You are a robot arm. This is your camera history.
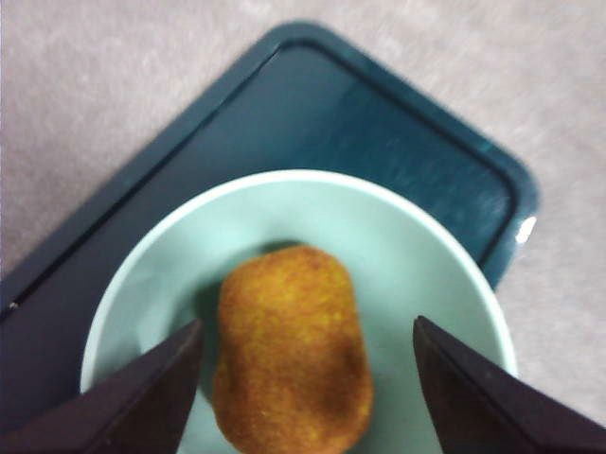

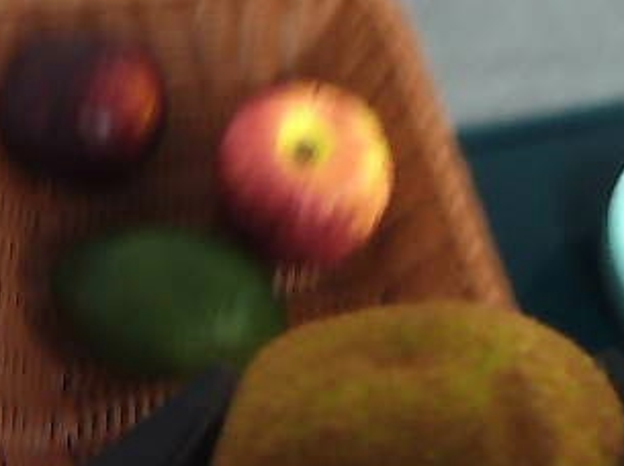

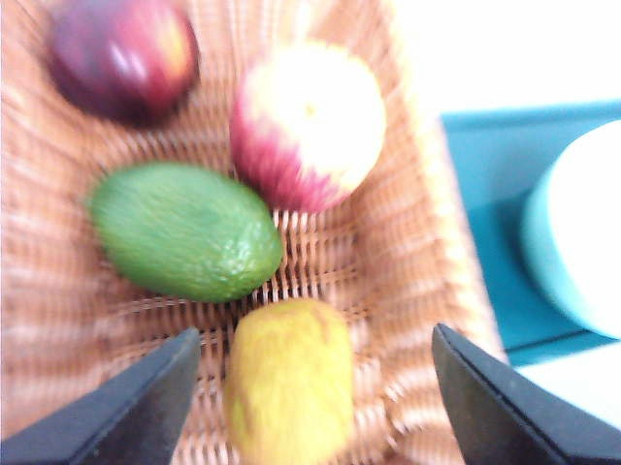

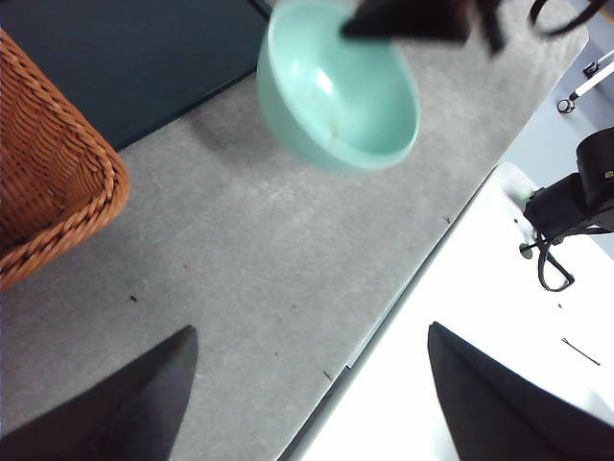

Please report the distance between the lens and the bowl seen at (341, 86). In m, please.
It's 0.377 m away.
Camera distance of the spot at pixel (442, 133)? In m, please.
0.518 m, roughly.
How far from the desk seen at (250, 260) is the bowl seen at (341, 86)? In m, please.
Best guess: 0.168 m.
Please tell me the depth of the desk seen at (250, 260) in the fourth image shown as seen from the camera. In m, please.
0.359 m.
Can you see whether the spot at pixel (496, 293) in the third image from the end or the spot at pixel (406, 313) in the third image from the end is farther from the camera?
The spot at pixel (496, 293) in the third image from the end, it's more distant.
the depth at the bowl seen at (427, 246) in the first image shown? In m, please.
I'd say 0.149 m.
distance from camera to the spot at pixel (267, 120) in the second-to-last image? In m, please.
It's 0.182 m away.
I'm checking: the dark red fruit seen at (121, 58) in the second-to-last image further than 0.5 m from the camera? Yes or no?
no
